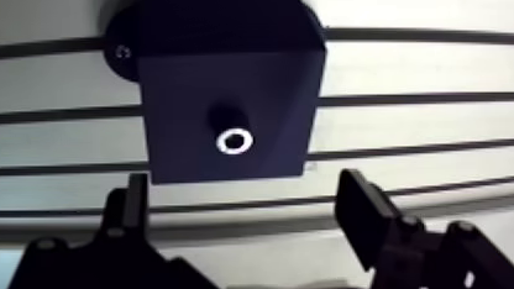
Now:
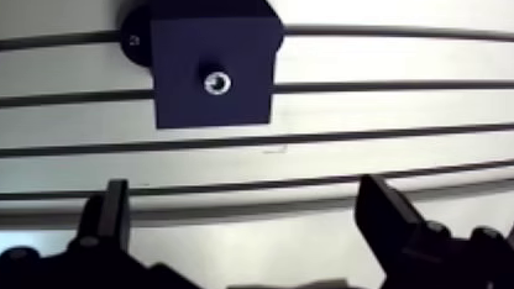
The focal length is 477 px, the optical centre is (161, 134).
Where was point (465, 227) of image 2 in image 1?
[502, 237]
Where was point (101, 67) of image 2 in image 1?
[81, 80]
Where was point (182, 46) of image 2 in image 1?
[186, 89]
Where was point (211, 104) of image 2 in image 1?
[227, 156]
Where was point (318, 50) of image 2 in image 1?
[365, 57]
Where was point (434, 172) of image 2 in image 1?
[479, 183]
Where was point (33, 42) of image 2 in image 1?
out of view
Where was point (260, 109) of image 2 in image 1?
[291, 160]
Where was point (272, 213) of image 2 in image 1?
[294, 230]
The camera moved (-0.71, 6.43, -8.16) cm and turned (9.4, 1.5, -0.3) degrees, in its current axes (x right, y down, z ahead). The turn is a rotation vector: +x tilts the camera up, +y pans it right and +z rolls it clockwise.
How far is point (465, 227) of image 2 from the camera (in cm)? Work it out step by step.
In image 1: (502, 237)
Lens distortion: too large to triangulate
Depth: about 46.1 cm
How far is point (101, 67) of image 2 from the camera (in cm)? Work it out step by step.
In image 1: (81, 80)
Lens distortion: small
Corrected for the turn = (81, 80) rotated by (-9.4, -1.5, 0.3) degrees = (69, 158)
Shift in y = 158 - 67 = 91 px
Pixels from centre = 158 - 134 = 24 px
Depth = (focal length * move down - pixels from centre * move ahead) / shift = (477 * 6.43 - 24 * (-8.16)) / 91 = (3067.11 - (-195.84)) / 91 = 3262.95 / 91 = 35.9 cm
